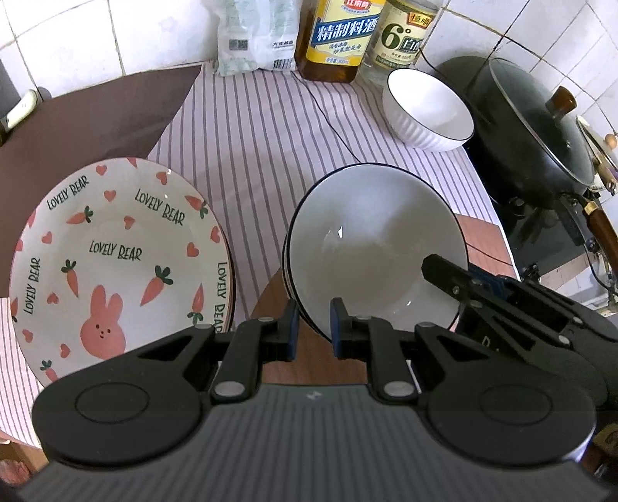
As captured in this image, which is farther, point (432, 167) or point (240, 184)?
point (432, 167)

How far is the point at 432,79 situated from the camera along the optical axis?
12.14 inches

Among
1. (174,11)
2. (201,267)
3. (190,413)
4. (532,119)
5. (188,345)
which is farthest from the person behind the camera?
(532,119)

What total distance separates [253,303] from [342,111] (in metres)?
0.24

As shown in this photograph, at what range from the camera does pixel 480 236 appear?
300mm

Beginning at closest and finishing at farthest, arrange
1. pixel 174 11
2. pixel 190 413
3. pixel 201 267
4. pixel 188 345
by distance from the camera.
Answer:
pixel 190 413 < pixel 188 345 < pixel 201 267 < pixel 174 11

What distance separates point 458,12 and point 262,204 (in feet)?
1.36

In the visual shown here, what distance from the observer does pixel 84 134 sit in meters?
0.24

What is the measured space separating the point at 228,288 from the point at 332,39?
28.7cm

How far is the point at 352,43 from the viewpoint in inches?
11.10

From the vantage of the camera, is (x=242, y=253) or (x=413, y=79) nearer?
(x=242, y=253)

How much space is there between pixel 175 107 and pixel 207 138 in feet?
0.22

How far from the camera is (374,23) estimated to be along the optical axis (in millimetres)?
258

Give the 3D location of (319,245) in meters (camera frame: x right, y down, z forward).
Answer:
(0.003, 0.005, 0.171)

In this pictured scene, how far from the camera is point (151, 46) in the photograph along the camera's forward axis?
0.863ft

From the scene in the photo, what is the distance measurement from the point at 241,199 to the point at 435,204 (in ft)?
0.54

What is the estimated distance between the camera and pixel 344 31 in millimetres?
265

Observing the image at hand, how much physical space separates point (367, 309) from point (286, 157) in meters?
0.17

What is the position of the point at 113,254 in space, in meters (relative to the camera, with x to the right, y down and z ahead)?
(-0.160, 0.014, 0.189)

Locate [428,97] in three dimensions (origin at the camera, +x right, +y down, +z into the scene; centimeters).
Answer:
(14.9, -18.1, 32.0)

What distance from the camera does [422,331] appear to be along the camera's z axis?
0.278ft

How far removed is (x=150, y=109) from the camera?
0.879ft

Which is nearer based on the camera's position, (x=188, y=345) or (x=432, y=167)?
(x=188, y=345)
